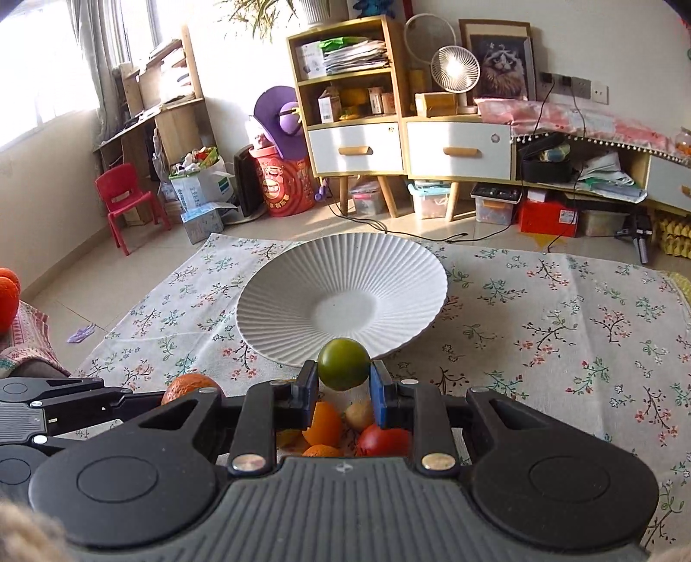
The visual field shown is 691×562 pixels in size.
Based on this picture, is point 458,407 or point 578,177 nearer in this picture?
point 458,407

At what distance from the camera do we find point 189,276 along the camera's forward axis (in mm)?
472

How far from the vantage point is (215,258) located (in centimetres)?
50.5

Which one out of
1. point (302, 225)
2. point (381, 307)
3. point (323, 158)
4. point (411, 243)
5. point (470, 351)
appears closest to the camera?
point (470, 351)

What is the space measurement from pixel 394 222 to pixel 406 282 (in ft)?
3.121

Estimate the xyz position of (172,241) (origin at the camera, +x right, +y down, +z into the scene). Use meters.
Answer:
(-0.907, -0.277, 1.525)

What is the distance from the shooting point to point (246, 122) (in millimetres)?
1496

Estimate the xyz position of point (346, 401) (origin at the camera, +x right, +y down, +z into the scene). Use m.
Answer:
(0.003, 0.087, 0.251)

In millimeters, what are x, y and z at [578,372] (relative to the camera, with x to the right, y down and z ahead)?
(202, 67, 215)

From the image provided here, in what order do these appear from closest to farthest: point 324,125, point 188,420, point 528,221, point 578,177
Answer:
point 188,420, point 578,177, point 528,221, point 324,125

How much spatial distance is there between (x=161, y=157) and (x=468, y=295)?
1775 millimetres

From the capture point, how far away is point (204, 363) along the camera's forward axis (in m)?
0.314

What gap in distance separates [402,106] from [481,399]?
3.681ft

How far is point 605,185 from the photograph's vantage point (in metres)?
0.761

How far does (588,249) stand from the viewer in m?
0.875

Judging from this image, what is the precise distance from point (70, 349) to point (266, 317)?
1185 mm

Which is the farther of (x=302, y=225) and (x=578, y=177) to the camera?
(x=302, y=225)

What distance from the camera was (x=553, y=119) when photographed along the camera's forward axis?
76.5 centimetres

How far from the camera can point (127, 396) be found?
14.6 cm

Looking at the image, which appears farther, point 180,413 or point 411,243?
point 411,243

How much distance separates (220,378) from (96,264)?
1916 millimetres

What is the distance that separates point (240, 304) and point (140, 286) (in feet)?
3.867

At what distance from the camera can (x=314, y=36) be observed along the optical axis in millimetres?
889
